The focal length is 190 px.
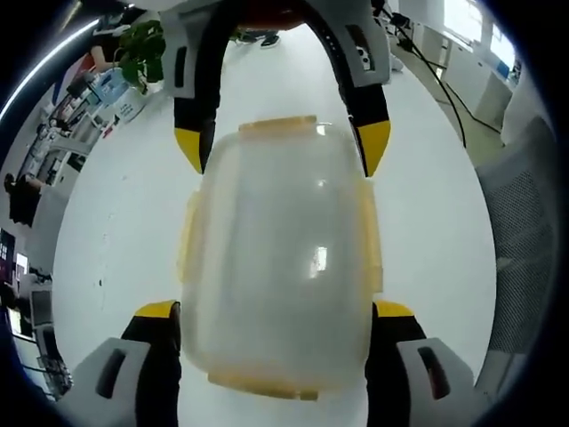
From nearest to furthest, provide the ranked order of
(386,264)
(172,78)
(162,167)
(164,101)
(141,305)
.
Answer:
1. (172,78)
2. (386,264)
3. (141,305)
4. (162,167)
5. (164,101)

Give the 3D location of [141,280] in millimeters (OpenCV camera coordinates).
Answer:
(-182, 85, 186)

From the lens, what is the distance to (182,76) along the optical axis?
78 mm

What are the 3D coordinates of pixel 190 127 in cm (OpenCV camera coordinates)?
(-6.1, -5.9, 10.7)

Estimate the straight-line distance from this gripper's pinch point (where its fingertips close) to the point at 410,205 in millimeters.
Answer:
153

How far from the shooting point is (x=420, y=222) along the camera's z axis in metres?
0.152

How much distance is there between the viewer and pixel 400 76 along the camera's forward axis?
250mm

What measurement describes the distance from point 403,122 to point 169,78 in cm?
27.6

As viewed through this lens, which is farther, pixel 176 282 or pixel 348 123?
pixel 348 123

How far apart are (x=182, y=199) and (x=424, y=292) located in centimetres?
28.9

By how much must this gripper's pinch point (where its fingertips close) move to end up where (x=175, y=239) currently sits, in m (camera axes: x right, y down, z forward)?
(-0.122, -0.022, 0.072)

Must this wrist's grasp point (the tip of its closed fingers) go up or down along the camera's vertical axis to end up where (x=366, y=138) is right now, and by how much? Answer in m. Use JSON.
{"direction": "up", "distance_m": 0.098}

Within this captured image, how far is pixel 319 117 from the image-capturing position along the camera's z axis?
0.741ft

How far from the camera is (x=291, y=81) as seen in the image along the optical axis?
0.911 feet

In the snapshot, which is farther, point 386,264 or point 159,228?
point 159,228

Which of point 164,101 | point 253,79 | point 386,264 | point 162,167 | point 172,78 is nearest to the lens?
point 172,78

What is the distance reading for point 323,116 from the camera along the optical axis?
0.225 metres

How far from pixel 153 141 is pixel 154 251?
0.787 ft

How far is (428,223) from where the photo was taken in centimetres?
14.9

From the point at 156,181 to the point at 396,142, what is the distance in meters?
0.346

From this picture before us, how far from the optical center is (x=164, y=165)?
0.836 ft

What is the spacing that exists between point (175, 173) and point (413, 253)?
0.310 m

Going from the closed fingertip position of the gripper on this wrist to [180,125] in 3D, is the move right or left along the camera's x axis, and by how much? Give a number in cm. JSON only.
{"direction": "left", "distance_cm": 6.7}

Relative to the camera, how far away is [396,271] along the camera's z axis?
5.56 inches

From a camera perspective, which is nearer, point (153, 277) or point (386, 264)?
point (386, 264)

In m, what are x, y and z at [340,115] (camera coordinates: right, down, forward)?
(0.082, -0.136, 0.222)

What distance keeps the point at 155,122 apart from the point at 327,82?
0.390 metres
